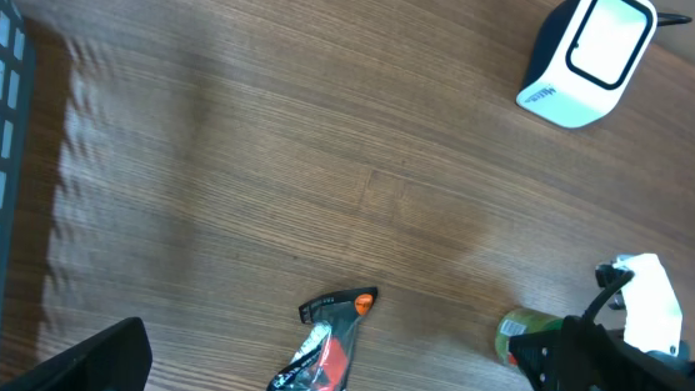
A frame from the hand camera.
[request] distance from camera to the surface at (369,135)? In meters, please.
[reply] Approximately 0.407 meters
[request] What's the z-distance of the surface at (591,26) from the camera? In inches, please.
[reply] Approximately 15.3 inches
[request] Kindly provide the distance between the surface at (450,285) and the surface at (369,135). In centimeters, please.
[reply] Approximately 17.5 centimeters
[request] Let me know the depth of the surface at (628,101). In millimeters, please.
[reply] Approximately 490 millimeters
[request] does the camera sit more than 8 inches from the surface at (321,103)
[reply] Yes
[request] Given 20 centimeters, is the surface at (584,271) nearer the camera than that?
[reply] No
